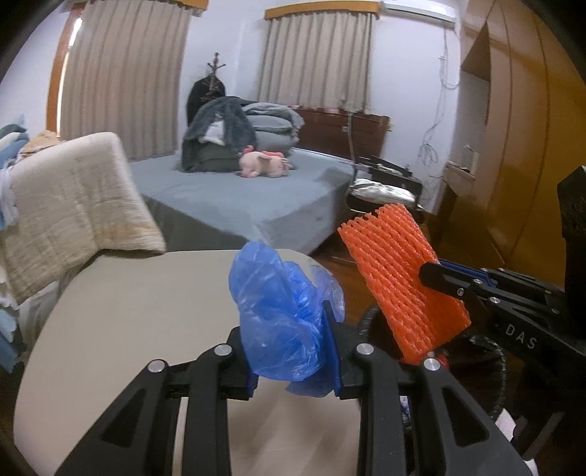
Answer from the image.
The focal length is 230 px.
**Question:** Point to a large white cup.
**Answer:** not in this picture

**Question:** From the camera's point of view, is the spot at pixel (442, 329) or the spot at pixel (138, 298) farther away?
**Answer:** spot at pixel (138, 298)

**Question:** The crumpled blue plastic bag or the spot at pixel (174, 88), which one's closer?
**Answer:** crumpled blue plastic bag

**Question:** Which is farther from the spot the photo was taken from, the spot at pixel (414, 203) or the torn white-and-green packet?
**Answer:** not found

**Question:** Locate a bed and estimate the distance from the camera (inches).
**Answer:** (234, 197), 36.0 inches

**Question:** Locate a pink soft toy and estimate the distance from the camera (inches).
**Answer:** (263, 165), 49.0 inches

